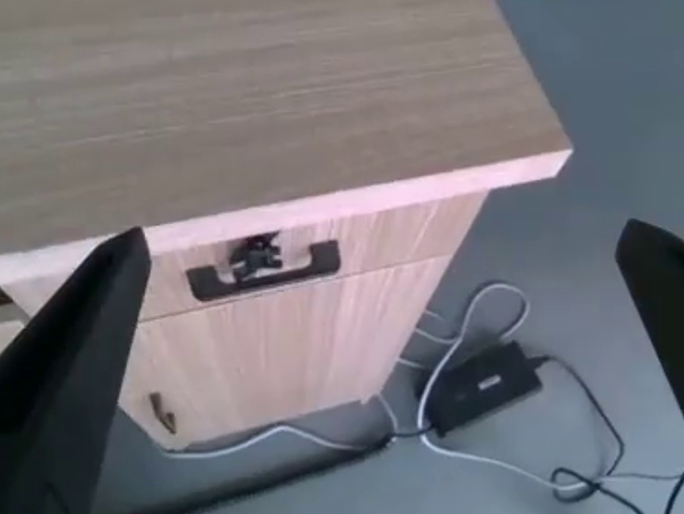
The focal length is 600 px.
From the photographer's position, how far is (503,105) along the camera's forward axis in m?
0.41

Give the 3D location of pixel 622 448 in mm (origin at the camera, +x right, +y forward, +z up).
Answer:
(490, 1031, -335)

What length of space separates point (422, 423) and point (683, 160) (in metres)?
0.90

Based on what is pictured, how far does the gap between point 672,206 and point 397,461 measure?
33.18 inches

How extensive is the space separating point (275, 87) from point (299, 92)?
0.02m

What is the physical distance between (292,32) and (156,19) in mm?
94

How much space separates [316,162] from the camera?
36.7cm

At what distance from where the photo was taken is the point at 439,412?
3.308 ft

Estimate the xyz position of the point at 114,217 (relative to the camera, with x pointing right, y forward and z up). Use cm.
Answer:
(-12.7, 33.1, 2.2)

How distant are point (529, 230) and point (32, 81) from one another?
3.454 feet

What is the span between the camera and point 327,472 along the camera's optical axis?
0.95m

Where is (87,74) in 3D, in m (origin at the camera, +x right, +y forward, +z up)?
(-0.163, 0.382, 0.117)

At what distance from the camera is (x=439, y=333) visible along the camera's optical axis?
3.633 feet

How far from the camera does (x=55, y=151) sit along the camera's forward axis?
35.0cm

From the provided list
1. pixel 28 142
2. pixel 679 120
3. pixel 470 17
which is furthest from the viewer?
pixel 679 120

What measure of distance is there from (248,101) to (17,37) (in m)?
0.16

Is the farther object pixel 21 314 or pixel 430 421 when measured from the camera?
pixel 430 421

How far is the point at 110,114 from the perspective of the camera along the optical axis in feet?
1.21

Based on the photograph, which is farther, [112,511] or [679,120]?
[679,120]

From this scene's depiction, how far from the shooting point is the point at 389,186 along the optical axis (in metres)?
0.37

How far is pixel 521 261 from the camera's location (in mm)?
1206

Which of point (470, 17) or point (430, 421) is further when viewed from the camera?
point (430, 421)

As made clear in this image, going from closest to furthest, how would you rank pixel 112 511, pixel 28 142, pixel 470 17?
pixel 28 142
pixel 470 17
pixel 112 511
